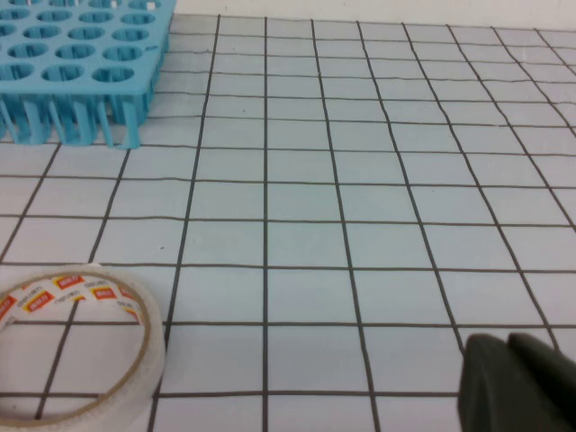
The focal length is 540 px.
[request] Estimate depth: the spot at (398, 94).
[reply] ~0.525 m
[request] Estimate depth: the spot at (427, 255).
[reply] ~0.357 m
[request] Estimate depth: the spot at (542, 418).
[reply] ~0.080 m
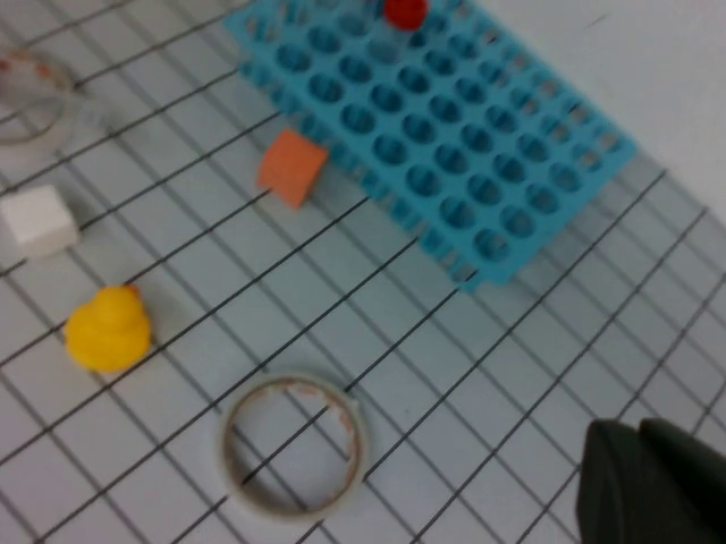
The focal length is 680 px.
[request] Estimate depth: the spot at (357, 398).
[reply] ~0.484 m
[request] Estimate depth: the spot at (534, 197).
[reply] ~0.557 m
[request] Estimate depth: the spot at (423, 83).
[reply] ~0.571 m
